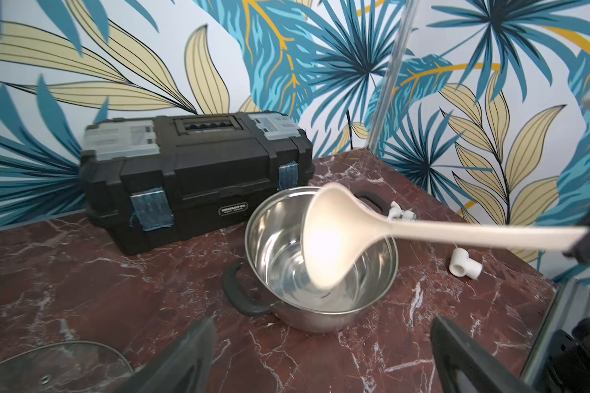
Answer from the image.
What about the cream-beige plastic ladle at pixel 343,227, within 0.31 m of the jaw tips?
yes

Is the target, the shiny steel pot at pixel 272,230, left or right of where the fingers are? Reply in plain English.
Measured against the claw, the shiny steel pot at pixel 272,230 lies left.

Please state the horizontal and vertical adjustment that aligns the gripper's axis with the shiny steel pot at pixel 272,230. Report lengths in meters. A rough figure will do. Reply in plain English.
The in-plane displacement from the gripper axis to the shiny steel pot at pixel 272,230 amounts to 0.10 m left and 0.17 m down.

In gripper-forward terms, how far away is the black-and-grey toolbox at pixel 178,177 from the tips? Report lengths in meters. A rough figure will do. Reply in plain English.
For the fingertips to be even with the black-and-grey toolbox at pixel 178,177, the arm must advance 0.30 m.

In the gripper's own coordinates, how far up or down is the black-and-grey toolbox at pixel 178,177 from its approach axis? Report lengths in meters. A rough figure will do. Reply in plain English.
In the gripper frame, the vertical correction needed to align with the black-and-grey toolbox at pixel 178,177 is 0.06 m down.

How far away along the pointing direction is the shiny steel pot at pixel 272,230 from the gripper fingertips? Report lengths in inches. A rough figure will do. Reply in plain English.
Along the gripper's pointing direction, the shiny steel pot at pixel 272,230 lies ahead of the fingertips by 12 in.

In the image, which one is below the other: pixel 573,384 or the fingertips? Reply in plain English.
Pixel 573,384 appears below the fingertips in the image.

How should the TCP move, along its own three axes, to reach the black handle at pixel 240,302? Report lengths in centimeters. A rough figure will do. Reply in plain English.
The hand-frame displacement from the fingertips to the black handle at pixel 240,302 is 10 cm left, 14 cm down and 13 cm forward.

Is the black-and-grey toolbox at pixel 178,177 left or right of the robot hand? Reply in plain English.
With the gripper as reference, the black-and-grey toolbox at pixel 178,177 sits to the left.

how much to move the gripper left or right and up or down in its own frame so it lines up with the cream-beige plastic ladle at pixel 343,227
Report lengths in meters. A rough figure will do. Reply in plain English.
Aligning the claw with the cream-beige plastic ladle at pixel 343,227 in gripper coordinates takes 0.02 m right and 0.04 m down.

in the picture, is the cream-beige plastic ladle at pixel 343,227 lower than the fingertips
No.

